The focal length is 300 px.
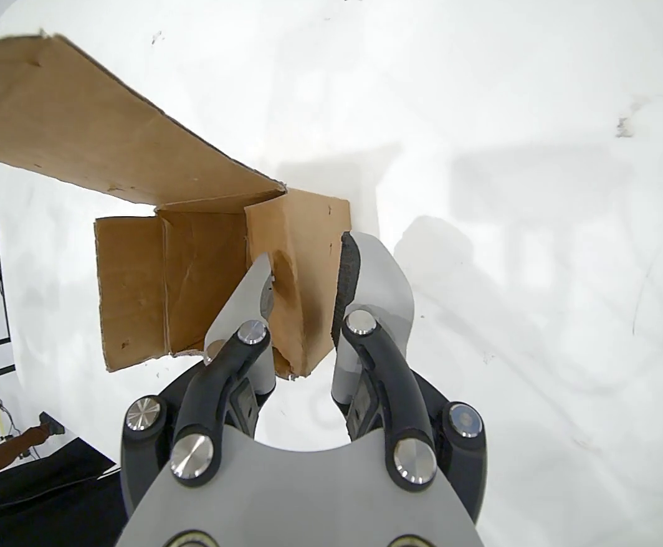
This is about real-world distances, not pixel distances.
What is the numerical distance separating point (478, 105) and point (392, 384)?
0.500 ft

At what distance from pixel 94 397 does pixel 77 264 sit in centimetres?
15.9

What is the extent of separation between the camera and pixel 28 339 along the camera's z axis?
39.2 centimetres

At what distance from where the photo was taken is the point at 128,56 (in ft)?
0.78

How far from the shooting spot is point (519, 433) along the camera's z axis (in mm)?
172

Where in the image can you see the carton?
(197, 283)

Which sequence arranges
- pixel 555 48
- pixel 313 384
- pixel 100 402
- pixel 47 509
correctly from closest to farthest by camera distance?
1. pixel 555 48
2. pixel 313 384
3. pixel 100 402
4. pixel 47 509

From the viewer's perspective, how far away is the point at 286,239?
11.8 cm

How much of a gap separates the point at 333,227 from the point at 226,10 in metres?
0.19

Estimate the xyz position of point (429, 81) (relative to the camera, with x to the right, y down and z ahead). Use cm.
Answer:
(5.2, -10.5, 15.8)

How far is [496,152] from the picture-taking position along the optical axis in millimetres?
153

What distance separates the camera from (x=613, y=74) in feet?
0.42

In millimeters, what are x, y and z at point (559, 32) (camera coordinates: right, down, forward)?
(109, -114, 132)

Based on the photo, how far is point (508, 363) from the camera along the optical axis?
169 mm

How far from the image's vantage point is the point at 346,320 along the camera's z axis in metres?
0.08

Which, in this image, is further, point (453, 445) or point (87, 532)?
point (87, 532)

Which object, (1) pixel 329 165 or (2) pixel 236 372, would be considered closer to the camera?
(2) pixel 236 372

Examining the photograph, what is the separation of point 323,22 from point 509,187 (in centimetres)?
15.0
